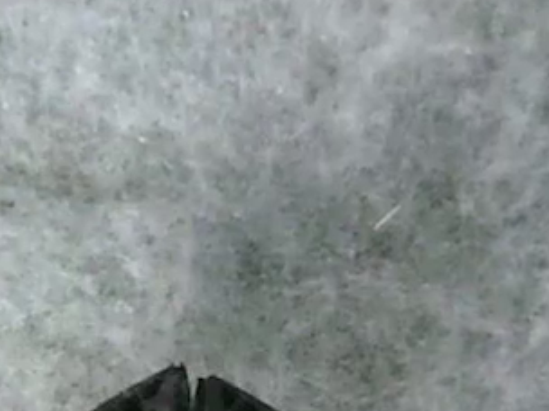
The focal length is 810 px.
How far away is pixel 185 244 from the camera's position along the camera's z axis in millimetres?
126

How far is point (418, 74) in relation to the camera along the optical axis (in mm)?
125

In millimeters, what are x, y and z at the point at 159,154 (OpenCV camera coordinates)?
(-17, -8, 124)

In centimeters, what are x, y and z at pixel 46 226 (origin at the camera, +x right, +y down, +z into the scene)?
(-3.5, 0.3, 12.4)

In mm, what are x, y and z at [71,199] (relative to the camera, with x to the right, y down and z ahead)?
(-31, -1, 123)

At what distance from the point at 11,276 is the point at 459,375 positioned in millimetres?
74

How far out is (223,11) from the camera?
12.2cm

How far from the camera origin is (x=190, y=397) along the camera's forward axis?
0.125 metres

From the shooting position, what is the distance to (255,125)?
0.408 ft

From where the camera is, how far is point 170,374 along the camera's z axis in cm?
12.3

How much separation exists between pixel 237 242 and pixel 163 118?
22 mm

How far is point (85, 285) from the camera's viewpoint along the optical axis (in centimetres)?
12.6

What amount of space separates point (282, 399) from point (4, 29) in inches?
2.80

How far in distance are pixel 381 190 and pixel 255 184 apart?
0.065 ft

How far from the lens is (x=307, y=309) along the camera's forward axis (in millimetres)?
130

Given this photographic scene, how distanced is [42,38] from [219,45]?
2.6cm

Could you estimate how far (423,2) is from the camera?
4.87 inches
